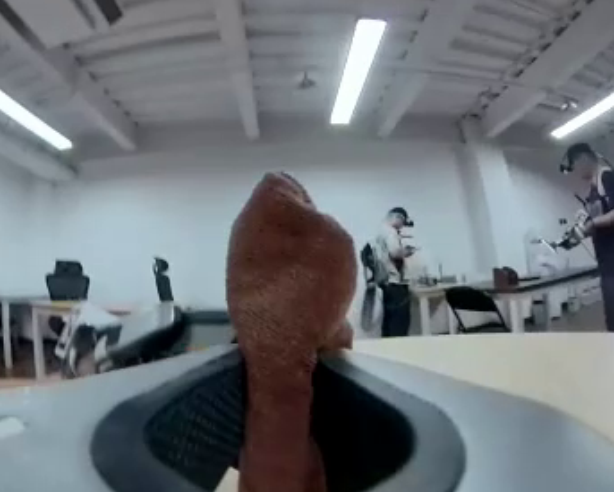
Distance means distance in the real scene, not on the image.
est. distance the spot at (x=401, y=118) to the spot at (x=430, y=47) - 1.65m
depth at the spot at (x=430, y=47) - 1.98m
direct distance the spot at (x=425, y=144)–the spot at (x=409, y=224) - 1.63m
